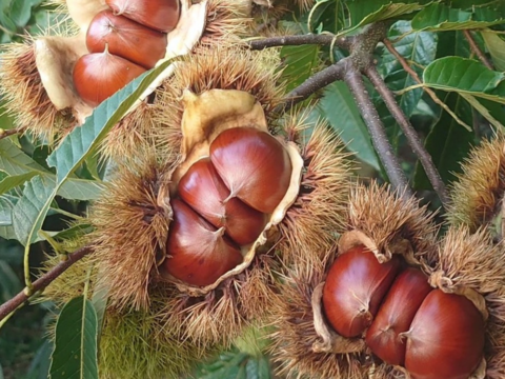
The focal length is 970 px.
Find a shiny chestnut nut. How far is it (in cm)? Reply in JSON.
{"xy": [397, 316], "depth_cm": 29.0}
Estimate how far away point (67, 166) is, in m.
0.307
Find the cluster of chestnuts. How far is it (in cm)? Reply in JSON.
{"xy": [225, 203], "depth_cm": 30.7}
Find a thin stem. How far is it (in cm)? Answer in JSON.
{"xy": [408, 134], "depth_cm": 33.9}
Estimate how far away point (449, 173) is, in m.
0.418
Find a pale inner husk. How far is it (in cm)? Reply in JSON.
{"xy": [199, 148], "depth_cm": 32.4}
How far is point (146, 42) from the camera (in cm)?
35.5
